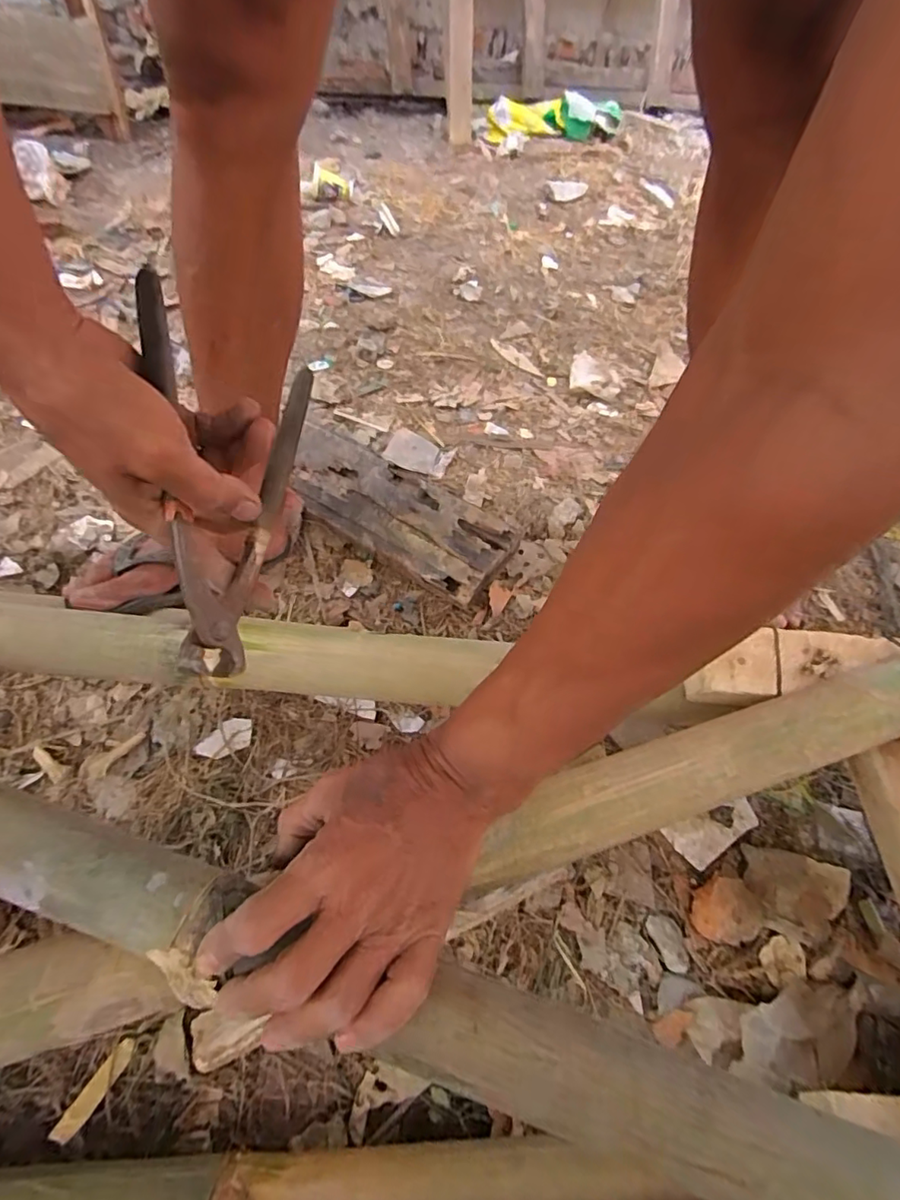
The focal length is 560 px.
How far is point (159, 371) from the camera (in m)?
0.319
